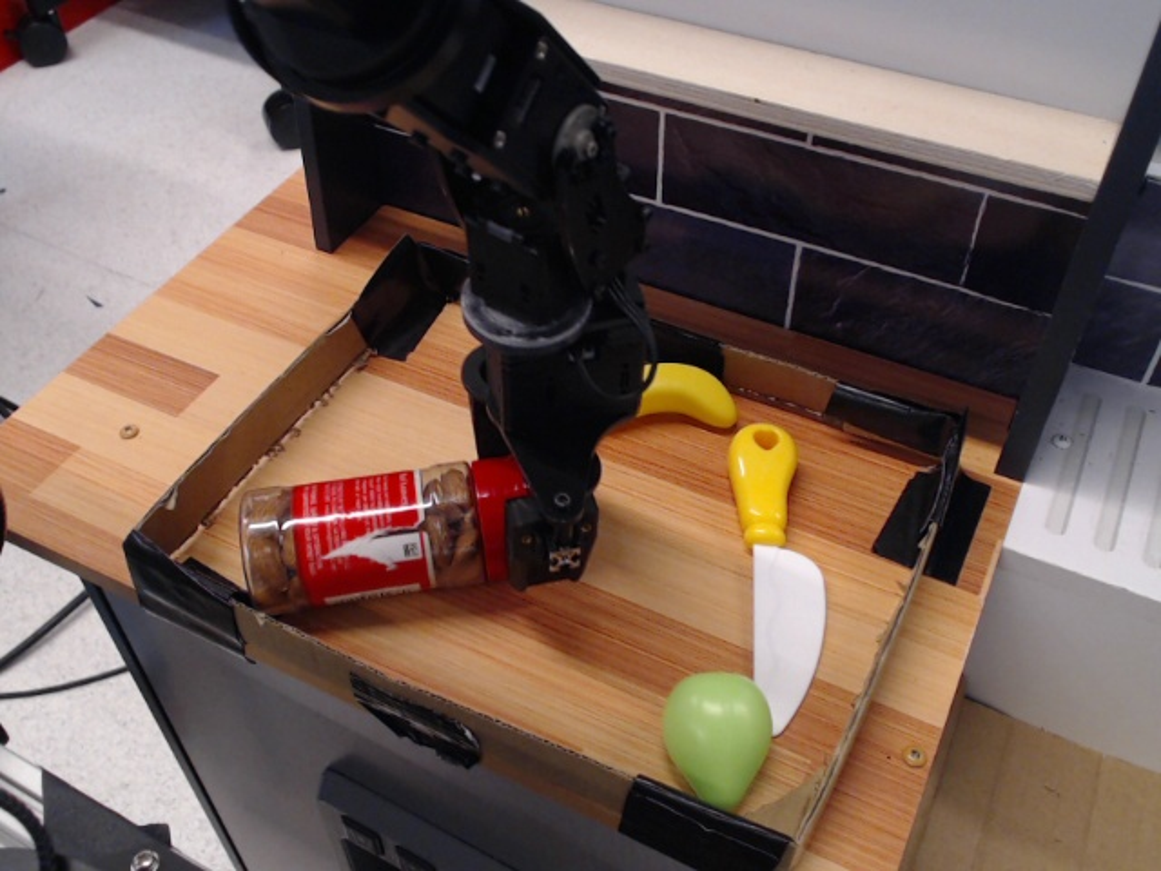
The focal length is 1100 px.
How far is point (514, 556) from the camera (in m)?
0.372
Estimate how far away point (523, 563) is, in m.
0.369
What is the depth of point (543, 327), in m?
0.319
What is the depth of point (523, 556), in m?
0.365
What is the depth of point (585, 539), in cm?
36.8
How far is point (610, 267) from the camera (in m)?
0.313
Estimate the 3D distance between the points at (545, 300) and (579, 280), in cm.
1.2
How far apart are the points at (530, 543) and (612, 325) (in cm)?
7.8
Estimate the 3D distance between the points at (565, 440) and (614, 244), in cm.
7.7
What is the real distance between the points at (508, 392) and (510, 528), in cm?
5.2
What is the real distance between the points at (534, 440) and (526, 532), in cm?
3.0
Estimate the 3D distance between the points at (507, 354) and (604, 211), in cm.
5.5
